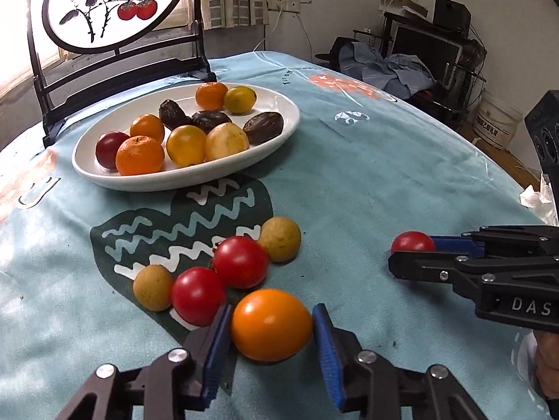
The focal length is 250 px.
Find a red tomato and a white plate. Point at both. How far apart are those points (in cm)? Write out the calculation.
Red tomato: pixel (241, 262), depth ≈ 12.9 cm
White plate: pixel (270, 101), depth ≈ 28.5 cm
Gap in the image plane ≈ 19.7 cm
Depth gap = 28.5 - 12.9 = 15.6 cm
Distance = √(gap in the image plane² + depth gap²) = √(19.7² + 15.6²) = 25.1 cm
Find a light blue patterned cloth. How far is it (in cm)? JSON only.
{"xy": [380, 187], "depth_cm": 20.3}
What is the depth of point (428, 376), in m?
0.061
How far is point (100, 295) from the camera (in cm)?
13.7
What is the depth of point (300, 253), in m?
0.163
